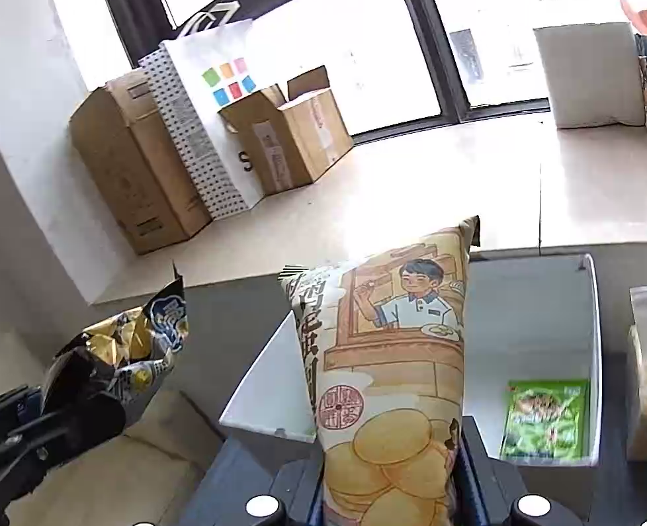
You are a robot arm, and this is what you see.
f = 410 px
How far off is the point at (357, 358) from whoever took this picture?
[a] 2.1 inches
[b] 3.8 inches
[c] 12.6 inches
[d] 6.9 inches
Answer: [b]
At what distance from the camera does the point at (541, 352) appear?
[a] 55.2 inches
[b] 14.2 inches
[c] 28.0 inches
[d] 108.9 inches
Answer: [b]
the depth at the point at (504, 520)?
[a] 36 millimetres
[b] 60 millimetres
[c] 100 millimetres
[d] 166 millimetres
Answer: [b]
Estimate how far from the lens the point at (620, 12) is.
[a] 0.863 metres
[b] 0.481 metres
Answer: [b]
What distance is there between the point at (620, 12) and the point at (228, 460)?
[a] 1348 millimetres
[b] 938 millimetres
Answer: [b]
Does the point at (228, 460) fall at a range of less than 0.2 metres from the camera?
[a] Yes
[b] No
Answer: [b]
